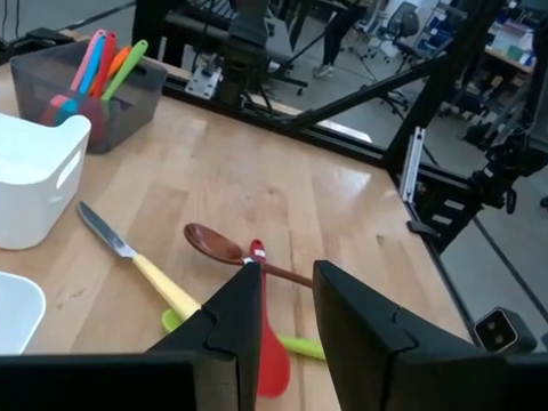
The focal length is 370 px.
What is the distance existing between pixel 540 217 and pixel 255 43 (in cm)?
345.6

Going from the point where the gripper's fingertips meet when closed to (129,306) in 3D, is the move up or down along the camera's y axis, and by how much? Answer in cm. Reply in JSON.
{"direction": "down", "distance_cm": 6.8}

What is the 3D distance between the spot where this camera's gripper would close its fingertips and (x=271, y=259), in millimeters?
325

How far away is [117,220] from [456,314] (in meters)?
0.423

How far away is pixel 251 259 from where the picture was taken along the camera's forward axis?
1.276 ft

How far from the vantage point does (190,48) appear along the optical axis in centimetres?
100.7

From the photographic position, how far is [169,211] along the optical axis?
1.425 ft

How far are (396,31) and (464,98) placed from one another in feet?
3.871

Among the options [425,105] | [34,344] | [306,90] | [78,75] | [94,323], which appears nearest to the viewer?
[34,344]

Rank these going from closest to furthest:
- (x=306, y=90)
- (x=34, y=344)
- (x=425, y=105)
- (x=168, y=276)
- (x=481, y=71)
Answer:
(x=34, y=344), (x=168, y=276), (x=425, y=105), (x=306, y=90), (x=481, y=71)

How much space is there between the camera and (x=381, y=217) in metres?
0.609

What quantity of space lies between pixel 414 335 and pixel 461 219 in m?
0.863

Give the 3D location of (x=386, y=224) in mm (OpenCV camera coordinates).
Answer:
(177, 30, 596)

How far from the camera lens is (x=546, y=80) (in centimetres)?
72.6

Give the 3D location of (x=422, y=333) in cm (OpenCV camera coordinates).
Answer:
(2.5, 2.2, 6.5)

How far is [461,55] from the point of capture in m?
0.655

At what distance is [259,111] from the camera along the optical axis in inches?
28.55

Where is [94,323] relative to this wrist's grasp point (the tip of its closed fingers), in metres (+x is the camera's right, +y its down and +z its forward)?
(-0.150, 0.076, 0.180)

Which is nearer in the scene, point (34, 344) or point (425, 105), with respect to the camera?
point (34, 344)

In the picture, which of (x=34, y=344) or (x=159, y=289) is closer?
(x=34, y=344)

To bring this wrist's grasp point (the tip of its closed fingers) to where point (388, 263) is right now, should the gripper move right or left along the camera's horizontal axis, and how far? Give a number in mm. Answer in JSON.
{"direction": "right", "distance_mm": 152}

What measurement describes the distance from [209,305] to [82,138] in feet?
1.102

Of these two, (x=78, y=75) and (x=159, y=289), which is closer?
(x=159, y=289)

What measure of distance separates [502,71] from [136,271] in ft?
16.380

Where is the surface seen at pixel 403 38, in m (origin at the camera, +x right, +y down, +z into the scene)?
(1.525, -1.980, 4.474)

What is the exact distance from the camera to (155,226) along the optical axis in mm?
406

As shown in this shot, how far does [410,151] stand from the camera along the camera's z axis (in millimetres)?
737
